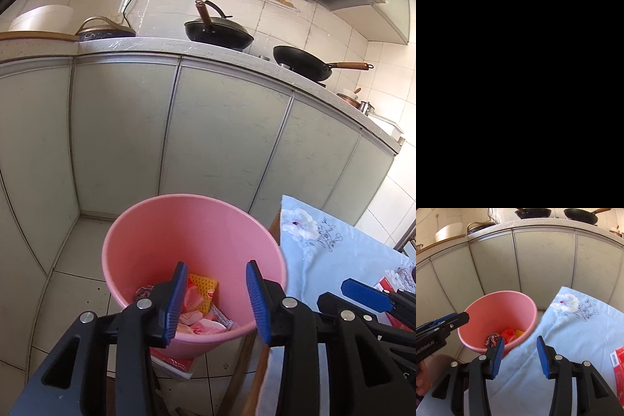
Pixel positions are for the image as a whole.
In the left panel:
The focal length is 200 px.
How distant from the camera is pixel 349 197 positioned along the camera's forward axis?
0.85 metres

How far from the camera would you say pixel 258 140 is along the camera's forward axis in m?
0.67

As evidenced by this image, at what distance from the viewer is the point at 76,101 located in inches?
19.72

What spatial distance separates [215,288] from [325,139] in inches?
27.52

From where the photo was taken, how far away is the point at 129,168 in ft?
2.27

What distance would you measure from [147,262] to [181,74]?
54.2cm

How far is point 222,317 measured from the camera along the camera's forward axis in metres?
0.32

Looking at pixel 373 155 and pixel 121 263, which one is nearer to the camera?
pixel 121 263

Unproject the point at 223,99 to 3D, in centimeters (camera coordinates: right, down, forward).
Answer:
(4.6, -35.3, 56.9)

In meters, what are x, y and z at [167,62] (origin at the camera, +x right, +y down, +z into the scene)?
(-0.130, -0.448, 0.479)

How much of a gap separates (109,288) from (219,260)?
0.21 metres

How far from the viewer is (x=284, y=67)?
0.58 metres

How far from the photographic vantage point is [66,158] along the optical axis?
0.58 metres

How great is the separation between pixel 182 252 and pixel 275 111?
1.828 ft

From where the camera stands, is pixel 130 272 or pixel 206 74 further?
pixel 206 74

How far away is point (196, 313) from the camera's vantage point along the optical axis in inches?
12.54
